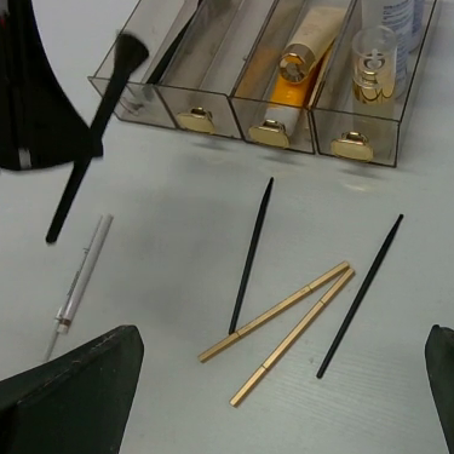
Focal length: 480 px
lateral move to align with the thin silver stick at (80,285) - 194 mm left
forward fingertip travel left to the thin silver stick at (80,285) - 205 mm
